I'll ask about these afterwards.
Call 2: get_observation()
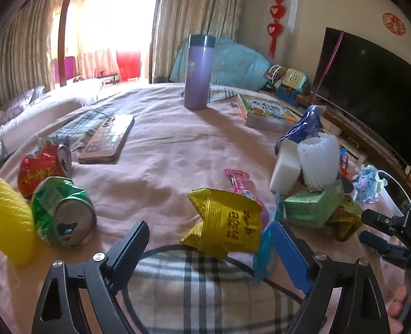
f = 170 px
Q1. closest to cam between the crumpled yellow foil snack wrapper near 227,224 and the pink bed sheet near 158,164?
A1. the crumpled yellow foil snack wrapper

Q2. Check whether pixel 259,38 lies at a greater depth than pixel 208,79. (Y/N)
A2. Y

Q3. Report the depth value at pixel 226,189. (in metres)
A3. ~0.217 m

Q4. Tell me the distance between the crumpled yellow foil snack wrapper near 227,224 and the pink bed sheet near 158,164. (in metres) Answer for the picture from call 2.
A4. ~0.150 m

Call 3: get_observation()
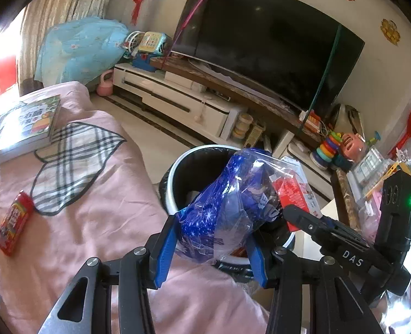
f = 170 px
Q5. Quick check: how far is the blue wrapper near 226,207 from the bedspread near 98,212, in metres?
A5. ~0.156 m

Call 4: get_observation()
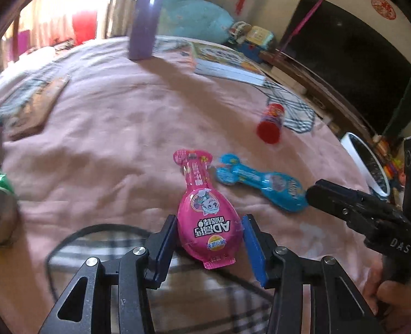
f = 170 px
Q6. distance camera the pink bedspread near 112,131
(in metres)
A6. ~0.157 m

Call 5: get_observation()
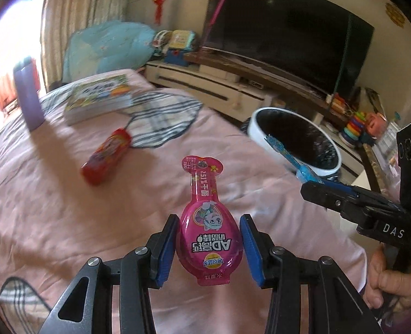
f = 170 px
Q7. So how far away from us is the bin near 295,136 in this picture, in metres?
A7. ~0.352 m

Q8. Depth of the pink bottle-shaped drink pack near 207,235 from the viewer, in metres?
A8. ~0.096 m

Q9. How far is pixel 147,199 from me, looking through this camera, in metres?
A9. ~0.184 m

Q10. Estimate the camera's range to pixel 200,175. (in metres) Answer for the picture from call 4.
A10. ~0.139 m

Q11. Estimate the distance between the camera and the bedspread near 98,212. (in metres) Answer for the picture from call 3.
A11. ~0.158 m

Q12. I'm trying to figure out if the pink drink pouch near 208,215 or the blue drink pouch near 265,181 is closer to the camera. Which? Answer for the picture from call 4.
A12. the pink drink pouch

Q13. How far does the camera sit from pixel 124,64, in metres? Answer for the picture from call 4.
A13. ~0.258 m

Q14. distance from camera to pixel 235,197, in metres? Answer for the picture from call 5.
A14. ~0.202 m

